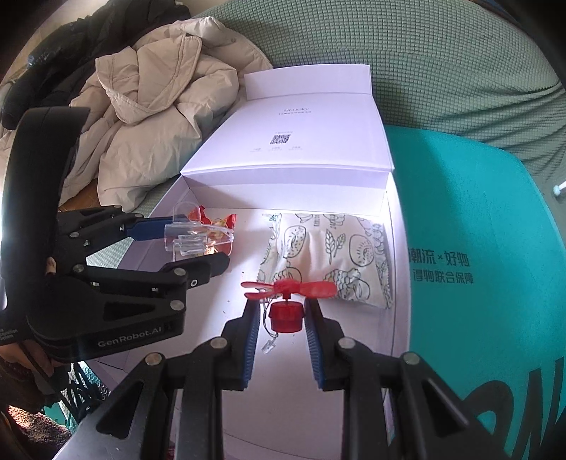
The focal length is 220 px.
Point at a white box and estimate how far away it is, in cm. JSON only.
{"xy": [282, 419], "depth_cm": 11.3}
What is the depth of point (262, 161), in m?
0.192
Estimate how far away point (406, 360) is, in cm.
6.2
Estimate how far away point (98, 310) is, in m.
0.066
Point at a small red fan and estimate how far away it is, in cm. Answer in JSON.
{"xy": [286, 315], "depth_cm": 10.9}
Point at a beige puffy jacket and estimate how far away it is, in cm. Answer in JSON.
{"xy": [156, 98], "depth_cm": 28.2}
